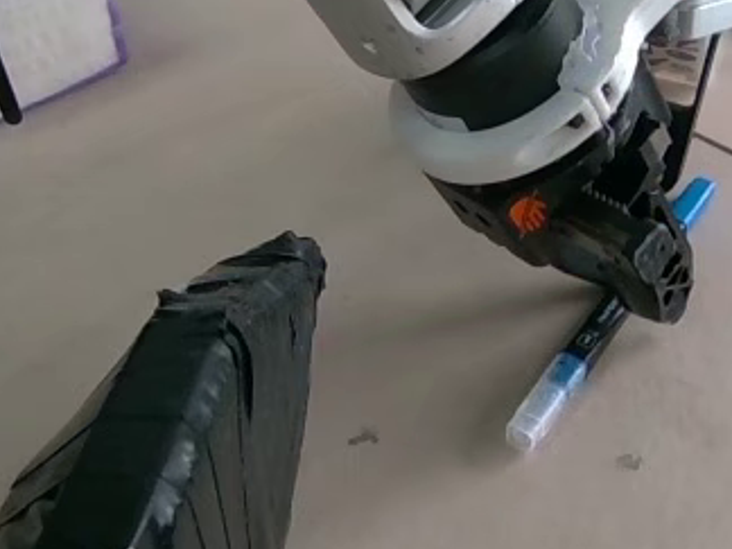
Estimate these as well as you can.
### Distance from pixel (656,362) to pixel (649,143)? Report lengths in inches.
2.8

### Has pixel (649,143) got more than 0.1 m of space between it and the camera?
yes

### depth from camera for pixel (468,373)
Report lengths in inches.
10.2

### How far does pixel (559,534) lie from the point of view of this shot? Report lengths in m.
0.220

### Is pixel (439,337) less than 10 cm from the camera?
no

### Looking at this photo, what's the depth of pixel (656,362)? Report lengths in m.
0.258

